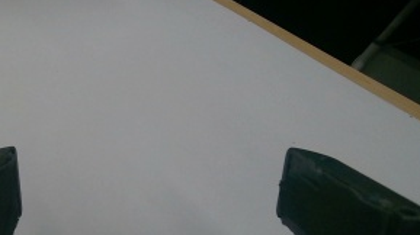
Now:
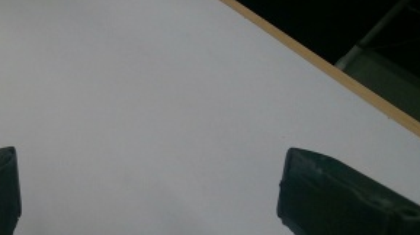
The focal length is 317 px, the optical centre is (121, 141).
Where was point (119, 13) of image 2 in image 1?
[119, 24]
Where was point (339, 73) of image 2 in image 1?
[354, 72]
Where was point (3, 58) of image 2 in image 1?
out of view
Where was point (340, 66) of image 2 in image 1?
[358, 65]
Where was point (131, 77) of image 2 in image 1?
[130, 88]
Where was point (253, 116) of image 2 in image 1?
[261, 122]
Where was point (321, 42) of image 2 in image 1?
[336, 42]
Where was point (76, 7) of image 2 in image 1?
[74, 21]
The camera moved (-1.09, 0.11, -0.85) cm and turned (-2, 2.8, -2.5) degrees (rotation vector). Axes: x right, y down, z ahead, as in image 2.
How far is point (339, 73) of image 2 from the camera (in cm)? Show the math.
Match in image 1: (354, 72)
Lens distortion: small
Without the rotation = (354, 72) rotated by (2, -2.8, 2.5) degrees = (335, 73)
Disparity in x = 335 - 339 = -4 px, too small to triangulate
Estimated depth ≈ 42.8 cm
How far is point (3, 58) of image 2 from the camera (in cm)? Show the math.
Match in image 1: out of view, so can't triangulate
Estimated depth ≈ 22.5 cm
